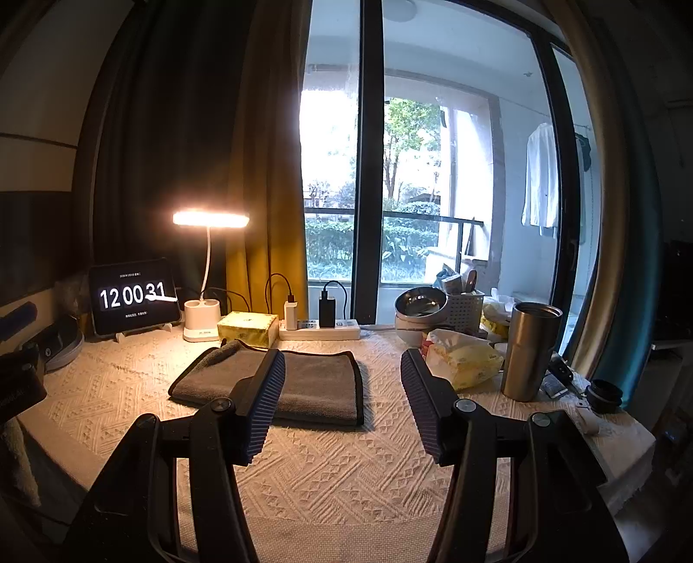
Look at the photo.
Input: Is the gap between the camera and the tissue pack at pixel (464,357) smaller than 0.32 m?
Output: no
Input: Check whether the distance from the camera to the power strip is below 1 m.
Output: yes
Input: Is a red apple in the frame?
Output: no
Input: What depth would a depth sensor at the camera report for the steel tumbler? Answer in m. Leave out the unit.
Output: 0.32
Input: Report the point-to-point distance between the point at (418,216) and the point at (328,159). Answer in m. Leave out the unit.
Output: 1.64
